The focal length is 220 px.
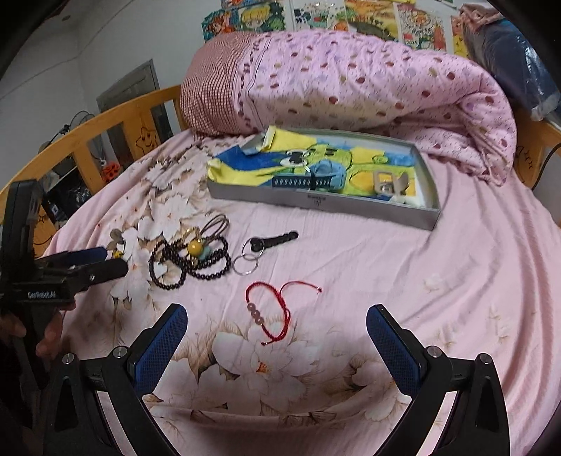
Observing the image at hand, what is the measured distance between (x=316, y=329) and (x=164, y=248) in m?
0.21

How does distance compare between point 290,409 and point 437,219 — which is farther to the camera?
point 437,219

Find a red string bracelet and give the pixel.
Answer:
(270, 310)

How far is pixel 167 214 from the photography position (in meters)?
0.33

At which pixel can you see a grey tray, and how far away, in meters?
[351, 207], 0.252 meters

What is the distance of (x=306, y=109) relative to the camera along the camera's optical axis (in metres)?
0.41

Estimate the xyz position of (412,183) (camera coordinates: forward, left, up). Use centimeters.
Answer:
(30.3, -23.1, 10.2)

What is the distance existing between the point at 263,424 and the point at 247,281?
14.0cm

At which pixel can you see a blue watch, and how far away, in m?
[316,179], 0.258 m

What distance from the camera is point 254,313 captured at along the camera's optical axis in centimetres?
19.0

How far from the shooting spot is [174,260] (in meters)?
0.24

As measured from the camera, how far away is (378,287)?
0.19 metres

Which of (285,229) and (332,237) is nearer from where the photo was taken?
(332,237)

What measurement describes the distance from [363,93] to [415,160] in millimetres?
165

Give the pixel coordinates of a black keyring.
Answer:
[268,244]

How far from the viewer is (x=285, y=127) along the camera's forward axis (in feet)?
1.56

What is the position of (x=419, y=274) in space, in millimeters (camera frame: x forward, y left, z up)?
(185, -146, -31)

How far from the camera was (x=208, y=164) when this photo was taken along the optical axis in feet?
1.08

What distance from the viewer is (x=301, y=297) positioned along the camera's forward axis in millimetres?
194

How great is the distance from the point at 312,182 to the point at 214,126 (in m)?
0.45

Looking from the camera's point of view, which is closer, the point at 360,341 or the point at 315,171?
the point at 360,341

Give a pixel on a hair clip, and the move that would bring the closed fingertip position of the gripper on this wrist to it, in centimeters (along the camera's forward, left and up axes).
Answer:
(387, 184), offset (12.4, -14.7, 11.6)
